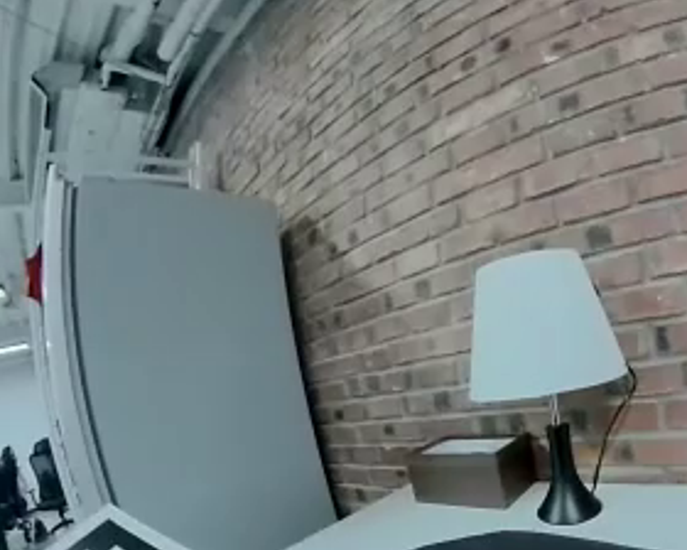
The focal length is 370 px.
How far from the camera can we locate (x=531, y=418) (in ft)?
1.819

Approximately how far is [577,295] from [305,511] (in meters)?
0.862

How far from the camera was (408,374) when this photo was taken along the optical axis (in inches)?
31.41

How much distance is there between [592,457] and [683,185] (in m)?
0.463

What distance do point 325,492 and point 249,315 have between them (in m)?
0.500

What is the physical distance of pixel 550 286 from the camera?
15.32 inches

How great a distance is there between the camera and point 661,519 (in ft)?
0.876

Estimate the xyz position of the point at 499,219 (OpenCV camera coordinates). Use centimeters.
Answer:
(26.7, -11.0, 64.6)

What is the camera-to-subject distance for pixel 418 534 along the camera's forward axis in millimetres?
467

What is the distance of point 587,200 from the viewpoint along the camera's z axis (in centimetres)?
51.8

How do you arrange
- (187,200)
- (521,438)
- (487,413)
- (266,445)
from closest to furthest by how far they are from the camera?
(521,438), (487,413), (266,445), (187,200)

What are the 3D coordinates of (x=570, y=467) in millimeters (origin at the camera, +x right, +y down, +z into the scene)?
(295, 253, 387)

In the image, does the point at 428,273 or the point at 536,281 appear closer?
the point at 536,281

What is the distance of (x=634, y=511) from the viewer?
309 millimetres

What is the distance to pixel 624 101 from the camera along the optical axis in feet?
1.592

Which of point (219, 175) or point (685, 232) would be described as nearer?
point (685, 232)

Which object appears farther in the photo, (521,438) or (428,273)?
(428,273)

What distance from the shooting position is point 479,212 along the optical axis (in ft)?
2.232

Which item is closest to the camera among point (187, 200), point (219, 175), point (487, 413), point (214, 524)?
point (487, 413)

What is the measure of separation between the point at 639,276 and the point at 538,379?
265mm

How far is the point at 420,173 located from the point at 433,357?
0.387 meters

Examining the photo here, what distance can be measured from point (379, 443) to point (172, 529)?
506 mm

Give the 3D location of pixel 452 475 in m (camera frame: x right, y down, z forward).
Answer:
(0.162, 0.325, 0.534)
